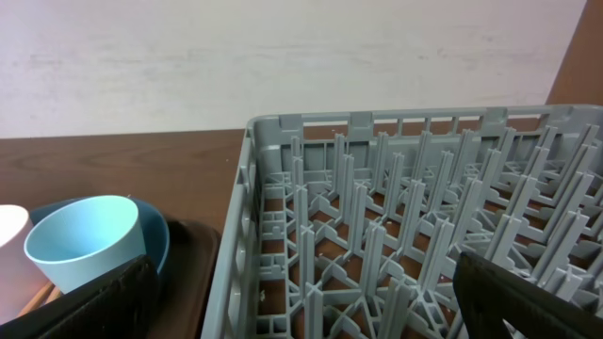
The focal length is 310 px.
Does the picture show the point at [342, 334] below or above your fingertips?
below
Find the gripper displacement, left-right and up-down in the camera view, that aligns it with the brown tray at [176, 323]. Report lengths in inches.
left: 4 inches, down: 6 inches
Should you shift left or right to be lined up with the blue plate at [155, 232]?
left
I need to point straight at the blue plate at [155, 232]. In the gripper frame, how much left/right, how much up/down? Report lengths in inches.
left: 6 inches, down: 4 inches
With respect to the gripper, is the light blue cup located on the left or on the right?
left
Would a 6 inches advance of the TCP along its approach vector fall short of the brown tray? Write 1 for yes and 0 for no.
0
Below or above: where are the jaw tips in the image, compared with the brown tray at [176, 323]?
above
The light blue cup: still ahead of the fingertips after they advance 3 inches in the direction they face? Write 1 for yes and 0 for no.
1
